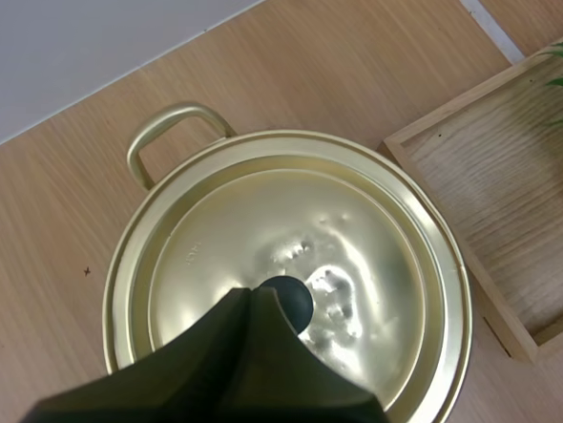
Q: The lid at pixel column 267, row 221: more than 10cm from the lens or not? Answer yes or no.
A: Yes.
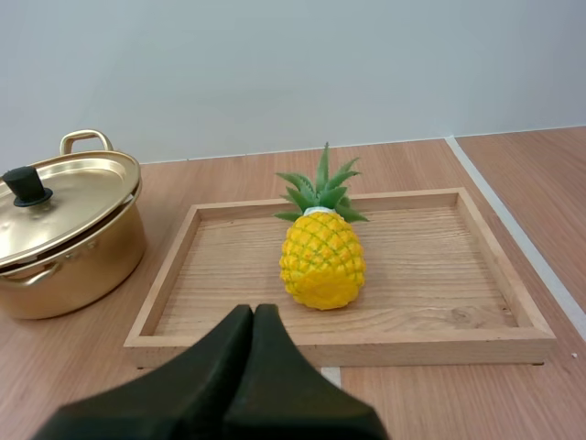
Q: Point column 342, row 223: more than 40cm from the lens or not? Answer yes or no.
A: No.
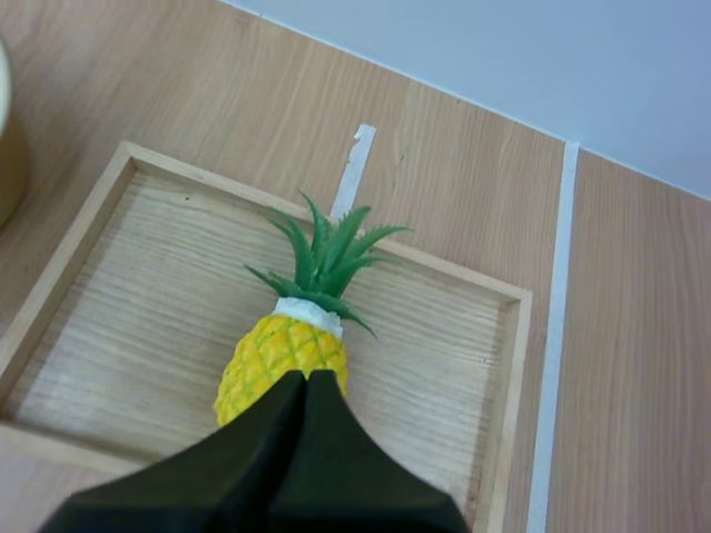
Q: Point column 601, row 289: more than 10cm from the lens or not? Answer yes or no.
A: Yes.
